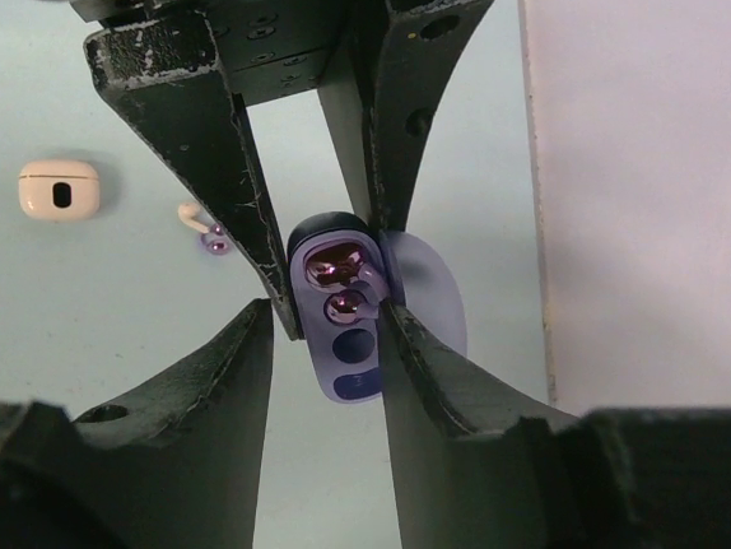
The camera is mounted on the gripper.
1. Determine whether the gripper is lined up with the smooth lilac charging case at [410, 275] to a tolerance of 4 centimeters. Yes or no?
yes
